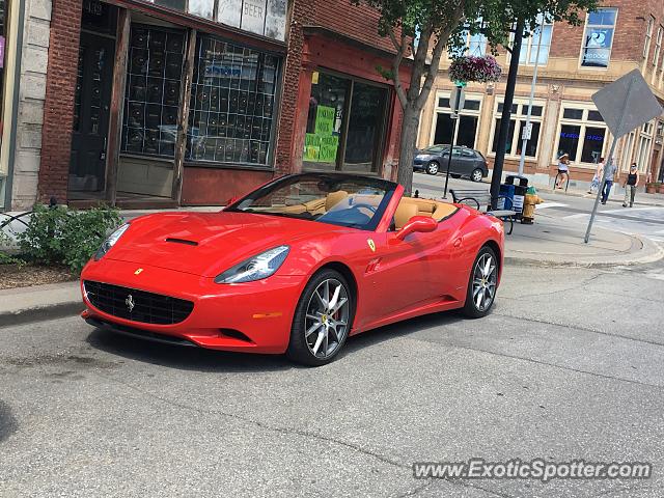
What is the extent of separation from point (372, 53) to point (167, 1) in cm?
601

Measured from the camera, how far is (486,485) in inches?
148

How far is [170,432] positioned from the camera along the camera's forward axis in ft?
13.3

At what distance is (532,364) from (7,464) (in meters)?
4.03

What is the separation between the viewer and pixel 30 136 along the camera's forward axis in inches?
404

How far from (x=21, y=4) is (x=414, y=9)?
5585 mm

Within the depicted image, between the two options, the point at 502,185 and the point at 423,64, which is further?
the point at 502,185

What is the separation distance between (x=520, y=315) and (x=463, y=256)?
1322 millimetres

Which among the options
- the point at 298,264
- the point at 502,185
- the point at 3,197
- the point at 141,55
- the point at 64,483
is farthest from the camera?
the point at 502,185

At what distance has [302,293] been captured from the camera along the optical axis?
17.3ft

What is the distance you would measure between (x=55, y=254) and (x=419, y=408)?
4.21 m

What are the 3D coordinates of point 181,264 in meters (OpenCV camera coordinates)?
(-1.02, 0.10, 5.14)

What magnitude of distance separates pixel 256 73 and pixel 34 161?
16.9ft

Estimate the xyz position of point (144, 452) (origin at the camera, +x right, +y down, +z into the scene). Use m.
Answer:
(-0.92, 1.00, 3.75)

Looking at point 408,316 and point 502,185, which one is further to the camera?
point 502,185

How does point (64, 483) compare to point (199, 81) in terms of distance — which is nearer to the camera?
point (64, 483)

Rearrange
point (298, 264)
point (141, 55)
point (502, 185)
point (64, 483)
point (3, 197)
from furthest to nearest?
point (502, 185) > point (141, 55) > point (3, 197) > point (298, 264) > point (64, 483)

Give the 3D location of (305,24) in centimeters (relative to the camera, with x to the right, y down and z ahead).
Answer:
(-52, -440, 1491)

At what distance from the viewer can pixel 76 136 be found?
12.6m

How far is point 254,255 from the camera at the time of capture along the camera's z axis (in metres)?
5.23

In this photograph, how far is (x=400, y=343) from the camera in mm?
6414

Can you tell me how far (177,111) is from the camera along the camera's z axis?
12891mm

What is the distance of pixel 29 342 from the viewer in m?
5.52
